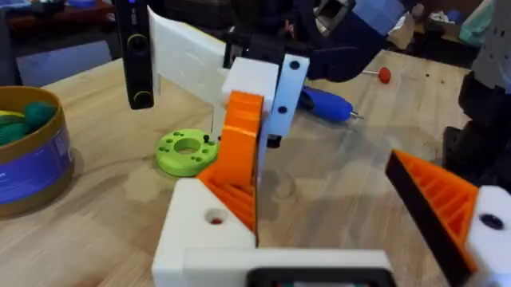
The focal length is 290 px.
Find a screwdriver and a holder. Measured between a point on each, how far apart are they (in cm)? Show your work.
Screwdriver: pixel (326, 103), depth: about 51.5 cm
Holder: pixel (169, 159), depth: about 39.1 cm
Gap across the image: about 26.1 cm
Depth gap = 51.5 - 39.1 = 12.4 cm
Total distance = sqrt(gap across the image^2 + depth gap^2) = sqrt(26.1^2 + 12.4^2) = 28.9 cm
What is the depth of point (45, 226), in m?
0.32
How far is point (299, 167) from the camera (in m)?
0.43
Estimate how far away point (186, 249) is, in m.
0.14
